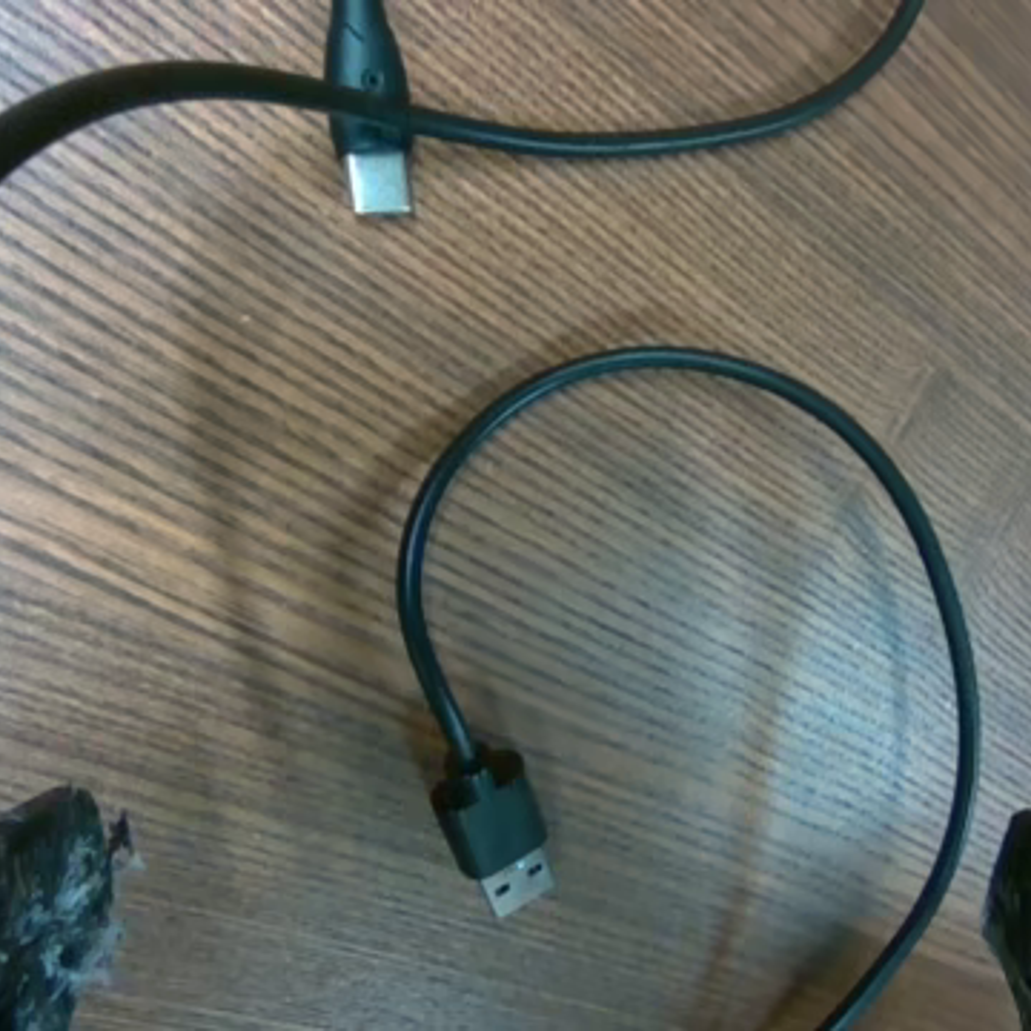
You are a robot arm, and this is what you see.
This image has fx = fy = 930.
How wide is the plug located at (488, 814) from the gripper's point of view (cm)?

I'd say 1.5 cm.

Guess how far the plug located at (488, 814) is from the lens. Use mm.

I'd say 143 mm.

